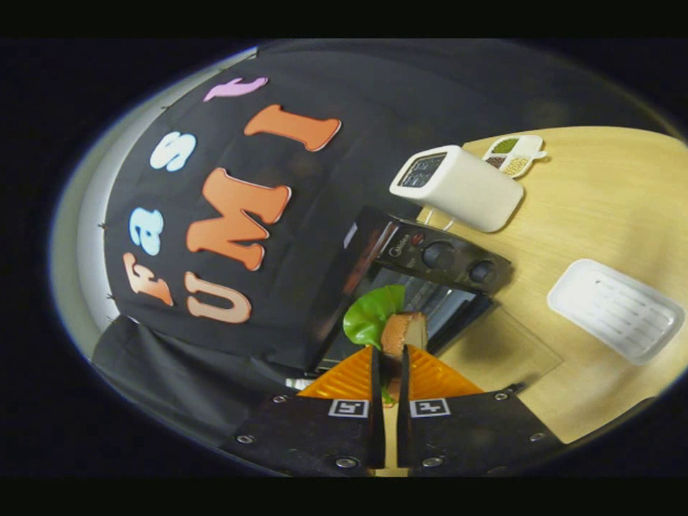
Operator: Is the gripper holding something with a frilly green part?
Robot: Yes, there is a frilly green piece held at the gripper's fingertips.
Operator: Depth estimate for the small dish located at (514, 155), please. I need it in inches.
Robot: 12.4 in
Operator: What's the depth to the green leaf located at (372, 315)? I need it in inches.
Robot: 6.3 in
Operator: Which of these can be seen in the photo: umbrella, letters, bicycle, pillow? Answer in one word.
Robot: Letters
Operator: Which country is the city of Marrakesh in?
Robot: Marrakesh is in Morocco.
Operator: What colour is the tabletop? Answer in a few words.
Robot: Light yellowish wood
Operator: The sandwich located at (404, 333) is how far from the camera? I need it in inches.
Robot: 5.6 in
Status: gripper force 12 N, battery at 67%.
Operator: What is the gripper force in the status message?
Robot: The gripper force is 12 N.
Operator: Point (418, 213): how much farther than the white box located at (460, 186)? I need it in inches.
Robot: 14.0 in
